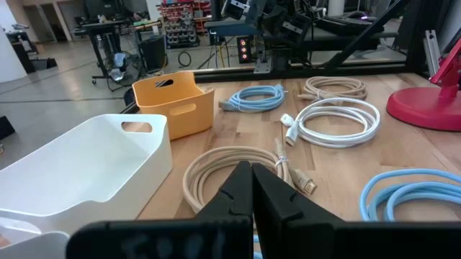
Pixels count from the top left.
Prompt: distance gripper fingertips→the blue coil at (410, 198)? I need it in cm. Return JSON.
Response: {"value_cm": 20.9}

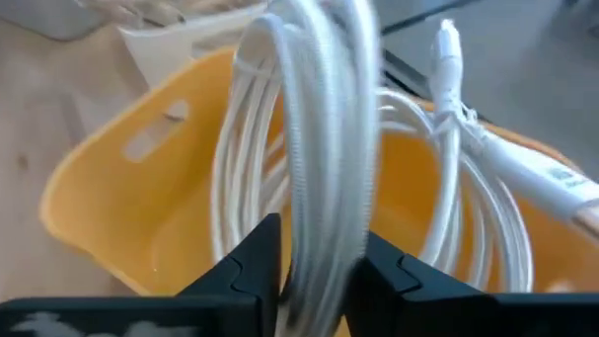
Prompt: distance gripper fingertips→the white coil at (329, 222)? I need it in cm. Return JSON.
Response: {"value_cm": 3.7}

